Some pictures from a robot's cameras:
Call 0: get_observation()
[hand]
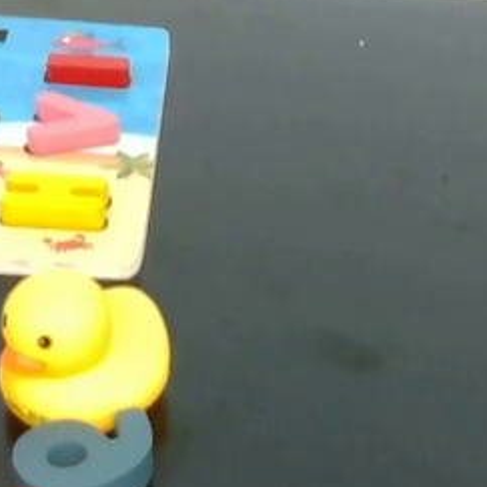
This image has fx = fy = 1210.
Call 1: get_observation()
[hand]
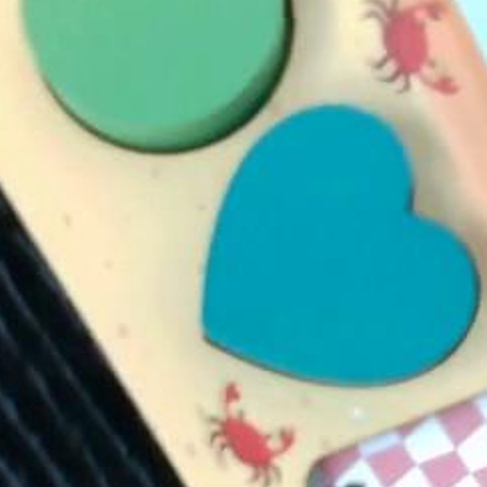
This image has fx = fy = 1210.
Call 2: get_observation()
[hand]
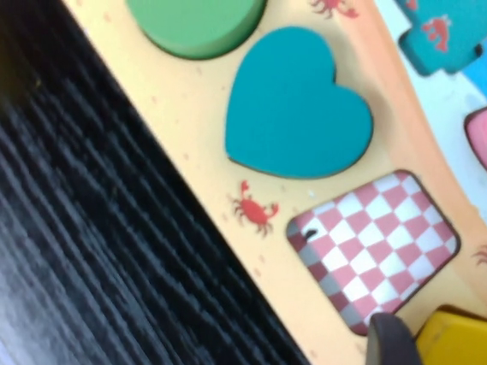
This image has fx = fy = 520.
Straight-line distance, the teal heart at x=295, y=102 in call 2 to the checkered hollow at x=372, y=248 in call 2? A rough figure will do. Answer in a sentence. They're about 4 centimeters apart.
